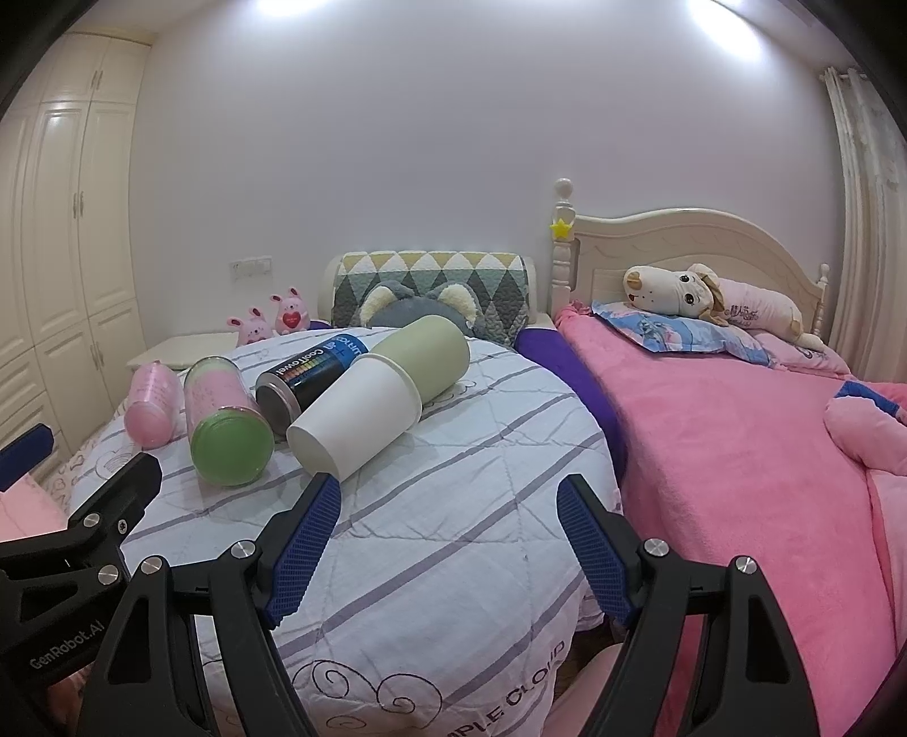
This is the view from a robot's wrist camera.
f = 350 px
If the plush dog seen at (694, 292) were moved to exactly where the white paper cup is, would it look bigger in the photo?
yes

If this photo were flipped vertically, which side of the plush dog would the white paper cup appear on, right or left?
left

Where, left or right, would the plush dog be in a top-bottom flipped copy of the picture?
right

